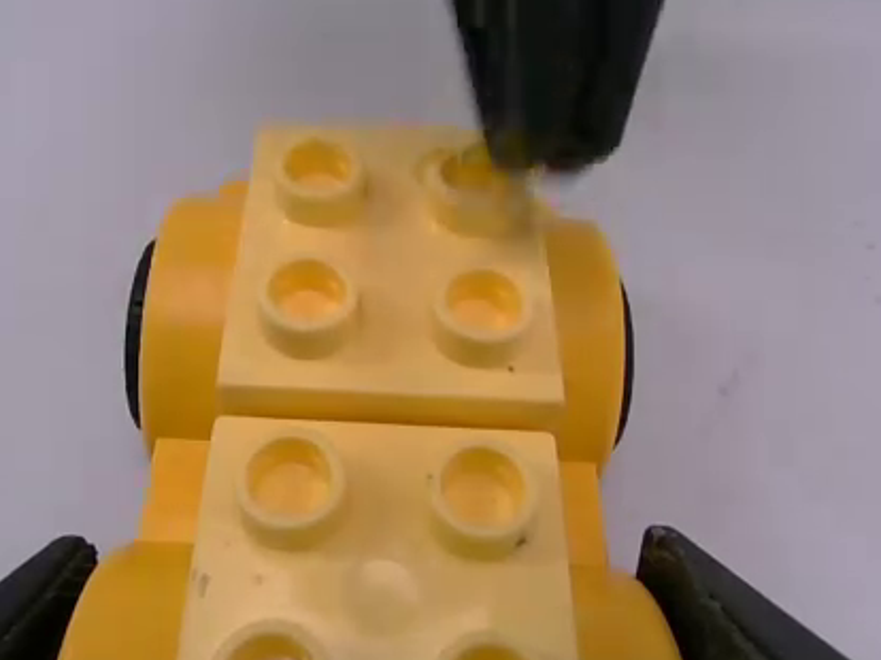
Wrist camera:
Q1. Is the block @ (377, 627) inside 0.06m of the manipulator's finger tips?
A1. yes

